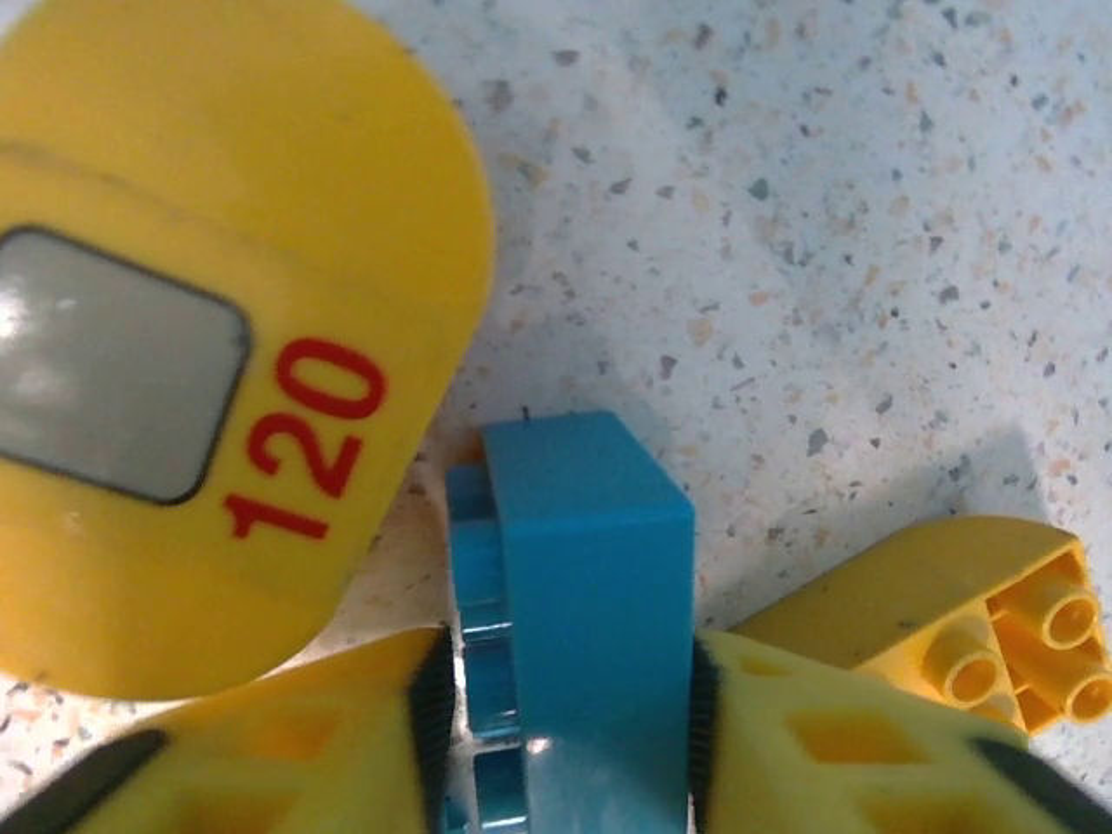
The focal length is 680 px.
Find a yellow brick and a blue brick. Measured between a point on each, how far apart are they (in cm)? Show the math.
Yellow brick: pixel (975, 633), depth ~ 9.4 cm
Blue brick: pixel (582, 591), depth ~ 6.7 cm
Offset across the image ~ 5.8 cm
Depth offset = 9.4 - 6.7 = 2.7 cm
Straight-line distance = sqrt(offset across the image**2 + depth offset**2) = sqrt(5.8**2 + 2.7**2) = 6.4 cm
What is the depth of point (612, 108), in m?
0.083
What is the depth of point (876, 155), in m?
0.091
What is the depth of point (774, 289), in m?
0.094
